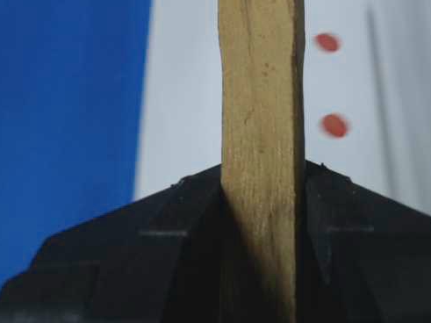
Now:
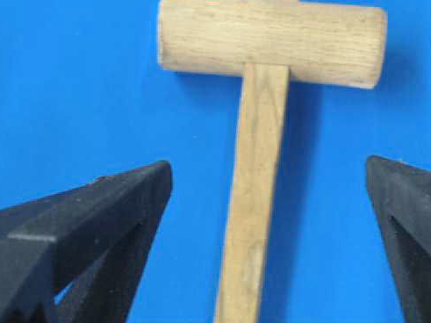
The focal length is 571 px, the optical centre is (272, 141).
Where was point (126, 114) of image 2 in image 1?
out of view
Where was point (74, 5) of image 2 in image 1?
out of view
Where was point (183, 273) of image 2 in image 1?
out of view
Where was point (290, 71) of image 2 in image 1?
out of view
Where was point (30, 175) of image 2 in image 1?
out of view
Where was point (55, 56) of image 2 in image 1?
out of view
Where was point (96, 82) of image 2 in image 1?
out of view
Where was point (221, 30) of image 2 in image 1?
out of view
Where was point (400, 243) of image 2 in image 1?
on the gripper
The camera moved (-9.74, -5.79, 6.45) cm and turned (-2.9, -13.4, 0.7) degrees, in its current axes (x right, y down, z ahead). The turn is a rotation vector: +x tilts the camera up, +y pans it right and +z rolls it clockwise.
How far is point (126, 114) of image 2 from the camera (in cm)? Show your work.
Same point in image 1: out of view, so can't triangulate
Depth by eye: about 30.8 cm
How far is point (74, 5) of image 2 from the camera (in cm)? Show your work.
Same point in image 1: out of view, so can't triangulate
Depth by eye: about 34.0 cm
